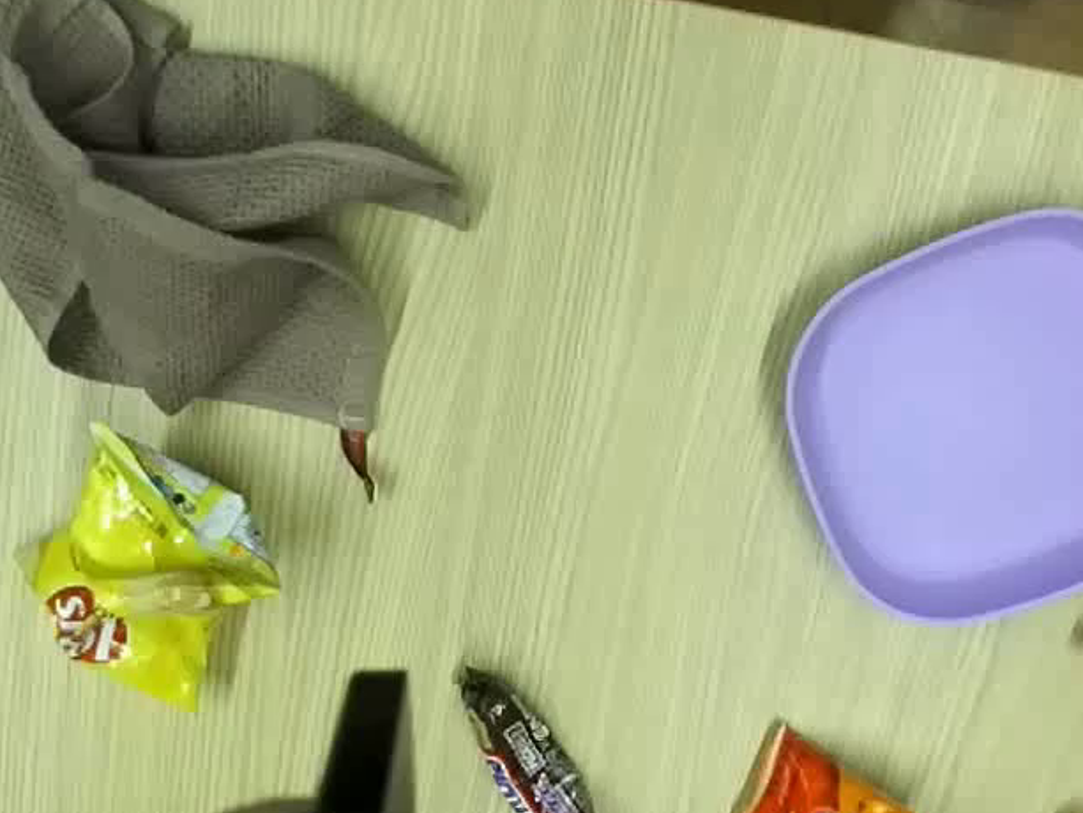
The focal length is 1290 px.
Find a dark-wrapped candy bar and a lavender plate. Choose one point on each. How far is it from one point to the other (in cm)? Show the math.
Dark-wrapped candy bar: at (534, 771), depth ~ 68.5 cm
Lavender plate: at (999, 417), depth ~ 63.7 cm
Gap across the image ~ 29.3 cm
Depth gap = 68.5 - 63.7 = 4.8 cm
Total distance = sqrt(gap across the image**2 + depth gap**2) = sqrt(29.3**2 + 4.8**2) = 29.7 cm
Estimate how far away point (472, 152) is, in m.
0.61
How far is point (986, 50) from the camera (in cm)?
124.9
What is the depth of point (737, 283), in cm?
62.6
